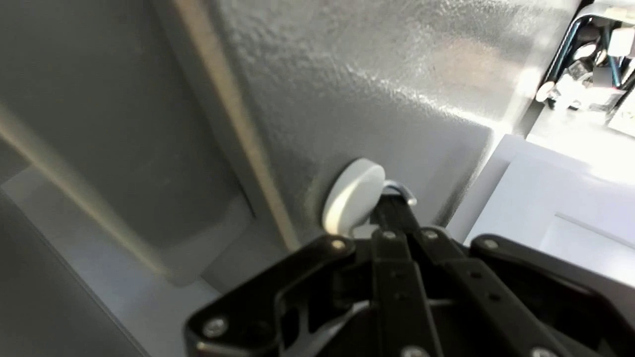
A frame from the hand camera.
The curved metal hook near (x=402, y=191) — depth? The depth is 16.8 cm.
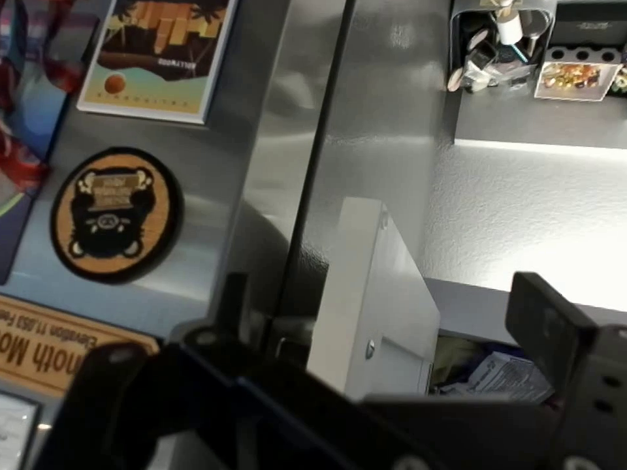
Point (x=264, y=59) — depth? The depth is 21.3 cm.
